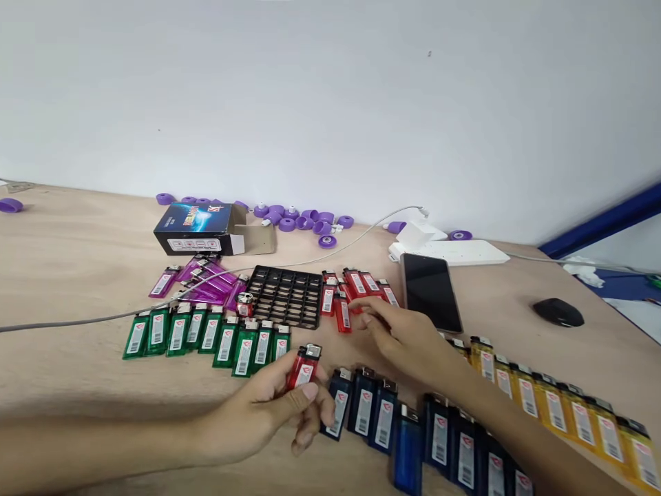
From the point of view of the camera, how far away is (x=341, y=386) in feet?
0.85

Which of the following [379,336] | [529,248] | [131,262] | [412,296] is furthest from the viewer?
[412,296]

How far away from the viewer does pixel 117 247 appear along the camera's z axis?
0.32 m

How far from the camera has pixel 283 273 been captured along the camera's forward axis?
37.2 centimetres

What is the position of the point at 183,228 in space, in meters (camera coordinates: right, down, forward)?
(-0.246, -0.043, 0.309)

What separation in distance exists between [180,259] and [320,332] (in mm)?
296

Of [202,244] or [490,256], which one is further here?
[490,256]

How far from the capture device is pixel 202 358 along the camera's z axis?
23.5 centimetres

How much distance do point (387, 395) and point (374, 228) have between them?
0.42 m

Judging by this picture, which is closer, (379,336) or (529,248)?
(379,336)

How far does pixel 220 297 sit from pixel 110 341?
153mm

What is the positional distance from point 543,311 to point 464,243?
0.622 ft

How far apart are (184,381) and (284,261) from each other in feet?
0.85

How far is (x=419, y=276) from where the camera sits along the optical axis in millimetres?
986

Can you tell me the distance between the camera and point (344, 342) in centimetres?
31.3

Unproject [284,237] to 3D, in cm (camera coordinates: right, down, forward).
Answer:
(-10.6, -3.0, 46.4)

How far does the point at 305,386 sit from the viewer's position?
0.697ft

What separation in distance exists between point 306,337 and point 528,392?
0.888 feet

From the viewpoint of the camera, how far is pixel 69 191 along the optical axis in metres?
0.41

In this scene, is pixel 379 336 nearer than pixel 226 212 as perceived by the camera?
Yes

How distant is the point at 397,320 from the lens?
0.26 meters

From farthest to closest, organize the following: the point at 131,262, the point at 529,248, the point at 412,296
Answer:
the point at 412,296
the point at 529,248
the point at 131,262

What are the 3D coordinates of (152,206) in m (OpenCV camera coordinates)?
(-0.441, -0.137, 0.439)
